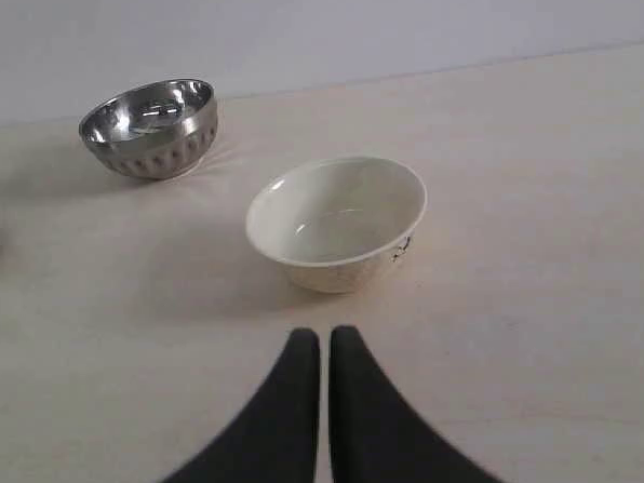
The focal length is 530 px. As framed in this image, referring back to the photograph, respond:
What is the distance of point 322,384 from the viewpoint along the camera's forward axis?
9.7cm

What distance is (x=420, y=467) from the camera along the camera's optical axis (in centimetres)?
6.8

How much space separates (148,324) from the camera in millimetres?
383

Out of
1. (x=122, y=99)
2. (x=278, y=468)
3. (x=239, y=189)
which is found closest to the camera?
(x=278, y=468)

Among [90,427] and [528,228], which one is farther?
[528,228]

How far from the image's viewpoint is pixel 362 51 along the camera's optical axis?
2.101ft

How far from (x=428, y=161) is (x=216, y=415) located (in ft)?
0.95

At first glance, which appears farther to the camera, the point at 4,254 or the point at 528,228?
the point at 4,254

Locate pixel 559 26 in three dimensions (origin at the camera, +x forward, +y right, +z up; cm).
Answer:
(60.1, 27.0, 24.5)

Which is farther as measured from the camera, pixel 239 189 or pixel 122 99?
pixel 122 99

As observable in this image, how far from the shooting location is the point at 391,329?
338 millimetres

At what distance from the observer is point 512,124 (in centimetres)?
50.8

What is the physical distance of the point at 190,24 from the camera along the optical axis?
641 millimetres

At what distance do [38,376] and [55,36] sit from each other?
0.49 meters

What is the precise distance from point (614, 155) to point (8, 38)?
711mm

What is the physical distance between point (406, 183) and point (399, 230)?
0.132ft

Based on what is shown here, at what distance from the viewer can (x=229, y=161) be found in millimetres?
555

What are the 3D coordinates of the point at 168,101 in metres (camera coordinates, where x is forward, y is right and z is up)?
(0.580, -0.168, 0.153)

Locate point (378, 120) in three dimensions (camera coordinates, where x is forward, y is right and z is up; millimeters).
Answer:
(567, 61, 130)

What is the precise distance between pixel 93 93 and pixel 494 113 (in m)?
0.52

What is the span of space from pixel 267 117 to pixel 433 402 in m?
0.42

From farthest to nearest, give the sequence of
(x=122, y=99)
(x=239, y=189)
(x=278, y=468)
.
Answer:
(x=122, y=99), (x=239, y=189), (x=278, y=468)

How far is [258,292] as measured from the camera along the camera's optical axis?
1.272 feet
